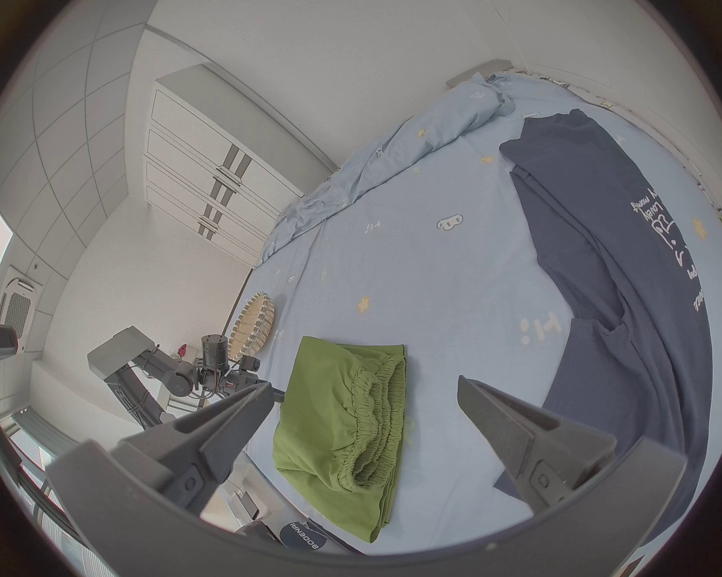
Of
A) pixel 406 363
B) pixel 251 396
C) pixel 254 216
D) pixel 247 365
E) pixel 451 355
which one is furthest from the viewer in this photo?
pixel 254 216

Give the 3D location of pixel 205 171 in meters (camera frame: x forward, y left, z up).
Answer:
(1.232, 1.283, 0.966)

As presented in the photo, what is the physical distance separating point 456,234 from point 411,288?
0.129 metres

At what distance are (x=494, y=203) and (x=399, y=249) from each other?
209 millimetres

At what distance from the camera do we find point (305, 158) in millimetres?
1479

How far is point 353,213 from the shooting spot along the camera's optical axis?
2.198 ft

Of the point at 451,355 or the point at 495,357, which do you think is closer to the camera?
the point at 495,357

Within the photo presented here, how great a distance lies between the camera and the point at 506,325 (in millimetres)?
212

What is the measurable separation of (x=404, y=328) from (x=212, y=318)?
3646 mm

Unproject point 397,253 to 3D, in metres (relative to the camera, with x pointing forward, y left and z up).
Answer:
(0.415, -0.078, 0.074)

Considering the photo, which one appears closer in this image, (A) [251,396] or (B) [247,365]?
(A) [251,396]

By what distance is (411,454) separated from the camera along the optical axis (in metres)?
0.207

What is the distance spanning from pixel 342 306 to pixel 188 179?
2014mm

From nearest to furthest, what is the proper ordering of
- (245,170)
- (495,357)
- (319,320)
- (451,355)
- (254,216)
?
(495,357) < (451,355) < (319,320) < (245,170) < (254,216)

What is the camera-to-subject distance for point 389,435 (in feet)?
0.736

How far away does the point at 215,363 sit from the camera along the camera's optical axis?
0.340 metres

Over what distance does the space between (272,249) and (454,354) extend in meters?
1.190

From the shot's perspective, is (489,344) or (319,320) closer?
(489,344)

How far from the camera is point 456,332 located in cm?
25.5

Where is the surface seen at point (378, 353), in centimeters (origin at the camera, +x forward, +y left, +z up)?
(30.9, -2.8, -10.4)

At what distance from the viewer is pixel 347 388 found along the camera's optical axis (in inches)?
10.14

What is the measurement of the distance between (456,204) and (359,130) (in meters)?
1.462

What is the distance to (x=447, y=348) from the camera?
0.253 meters
